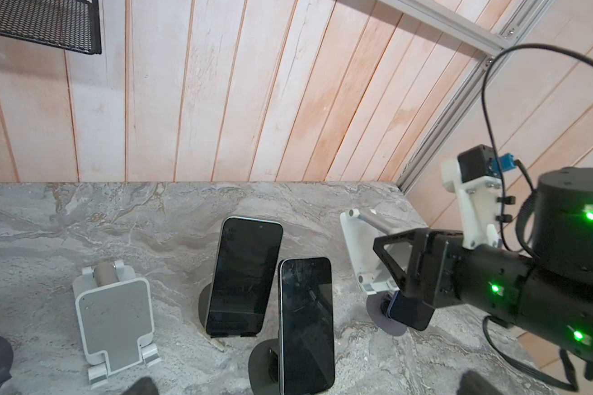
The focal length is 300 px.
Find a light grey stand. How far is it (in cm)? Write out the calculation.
Position in the image: (114, 313)
Opposite edges: (106, 262), (126, 369)
Size in pixels = sqrt((126 - 106)^2 + (369 - 262)^2) = 109 px
Physical size: about 11.8 cm
Depth = focal length * physical size / size in pixels = 300 * 11.8 / 109 = 32.5 cm
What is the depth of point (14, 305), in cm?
33.8
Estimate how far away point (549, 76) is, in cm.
62.0
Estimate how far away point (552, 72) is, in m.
0.616
